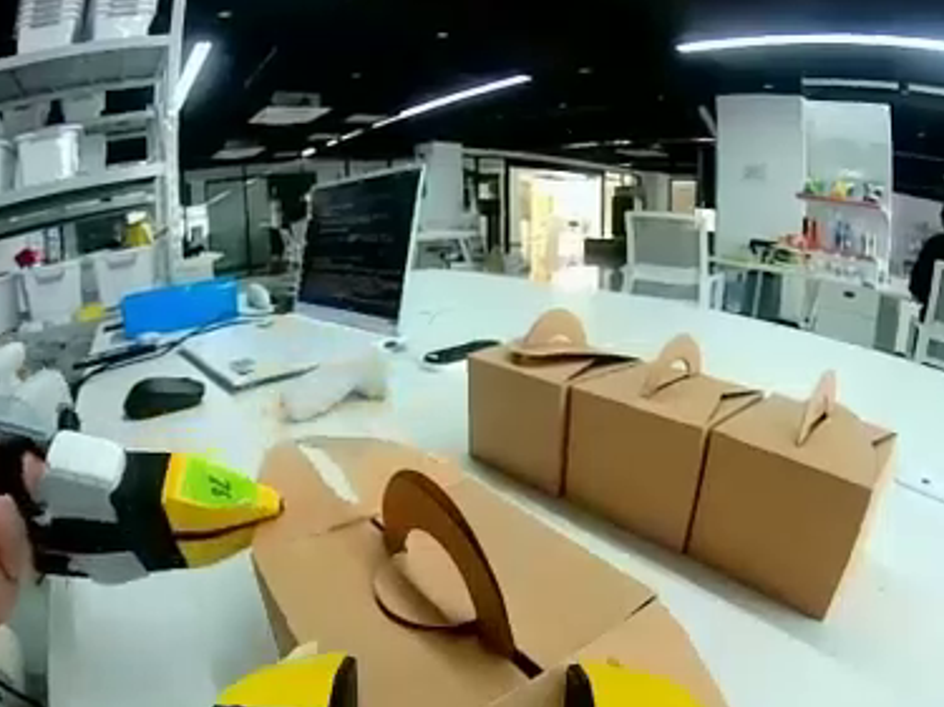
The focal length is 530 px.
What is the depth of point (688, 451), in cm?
26.8
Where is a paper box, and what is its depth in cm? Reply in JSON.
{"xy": [524, 381], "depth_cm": 35.3}
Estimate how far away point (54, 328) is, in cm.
152.6
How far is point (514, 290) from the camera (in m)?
1.22
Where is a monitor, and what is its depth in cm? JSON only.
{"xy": [361, 217], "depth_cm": 77.6}
